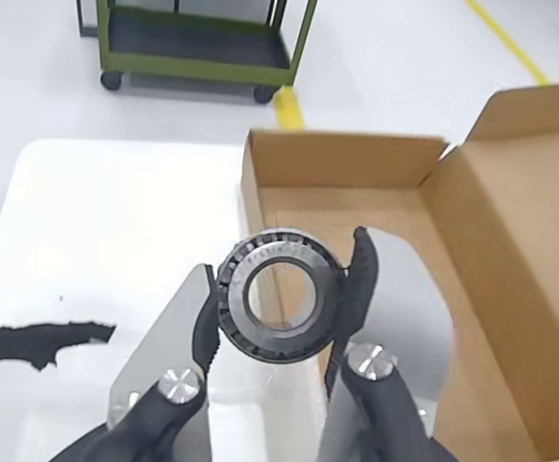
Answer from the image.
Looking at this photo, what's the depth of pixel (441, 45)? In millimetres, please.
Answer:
2129
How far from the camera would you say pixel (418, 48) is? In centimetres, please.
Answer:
205.9
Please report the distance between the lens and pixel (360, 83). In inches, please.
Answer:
69.6
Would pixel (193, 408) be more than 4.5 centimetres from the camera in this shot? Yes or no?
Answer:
yes
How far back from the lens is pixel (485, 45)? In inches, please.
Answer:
88.3
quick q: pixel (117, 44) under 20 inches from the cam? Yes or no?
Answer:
no
